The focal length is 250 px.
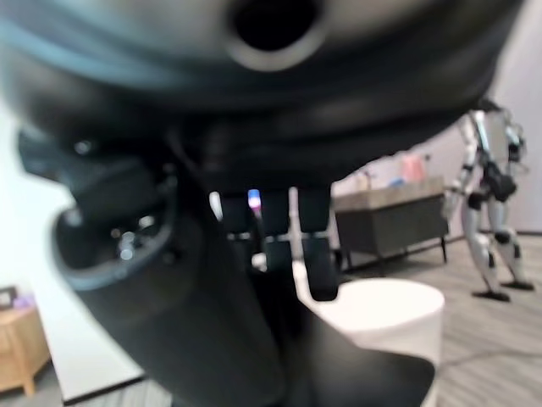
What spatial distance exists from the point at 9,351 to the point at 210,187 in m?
1.966

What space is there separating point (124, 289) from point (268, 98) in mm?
58

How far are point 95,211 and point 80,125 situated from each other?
0.074 feet

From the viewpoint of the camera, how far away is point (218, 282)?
0.079m

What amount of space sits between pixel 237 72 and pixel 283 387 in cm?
11.0

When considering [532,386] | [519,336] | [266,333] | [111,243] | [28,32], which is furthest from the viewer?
[519,336]

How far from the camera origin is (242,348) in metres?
0.088

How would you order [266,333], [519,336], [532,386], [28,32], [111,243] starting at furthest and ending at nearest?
[519,336], [532,386], [266,333], [111,243], [28,32]

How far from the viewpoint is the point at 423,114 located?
0.061 metres

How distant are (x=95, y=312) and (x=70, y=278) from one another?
11 mm

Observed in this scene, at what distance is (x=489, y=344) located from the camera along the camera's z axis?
3.464ft

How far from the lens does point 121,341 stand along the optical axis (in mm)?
73

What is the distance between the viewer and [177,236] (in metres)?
0.069

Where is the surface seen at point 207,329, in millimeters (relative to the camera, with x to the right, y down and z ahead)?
(-19, 36, 79)

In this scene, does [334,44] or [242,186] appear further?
[242,186]

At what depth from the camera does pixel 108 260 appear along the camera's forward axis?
0.068 metres

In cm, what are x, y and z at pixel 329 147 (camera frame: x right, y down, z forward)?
(1.6, -1.7, 6.8)

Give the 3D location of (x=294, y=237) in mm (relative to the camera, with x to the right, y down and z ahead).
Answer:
(14, 16, 156)

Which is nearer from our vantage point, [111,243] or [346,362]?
[111,243]

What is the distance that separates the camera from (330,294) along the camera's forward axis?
0.136 metres

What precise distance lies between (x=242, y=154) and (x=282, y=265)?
0.251 ft

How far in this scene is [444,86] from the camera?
55 millimetres

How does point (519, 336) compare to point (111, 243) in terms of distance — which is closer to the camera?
point (111, 243)
